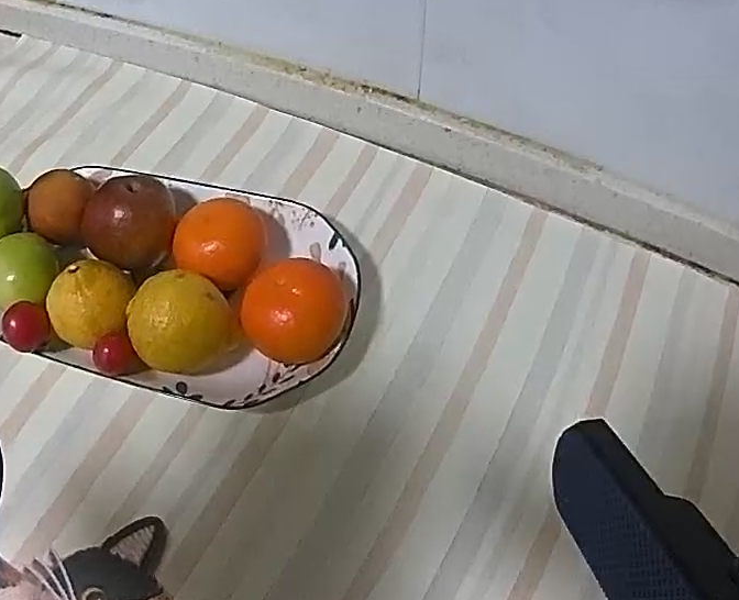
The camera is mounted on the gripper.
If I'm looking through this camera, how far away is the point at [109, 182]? The camera is 402mm from the point at [109, 182].
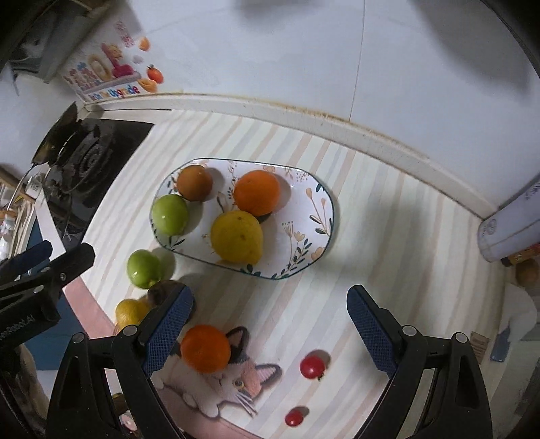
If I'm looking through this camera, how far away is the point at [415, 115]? The camera is 194mm from the point at [415, 115].
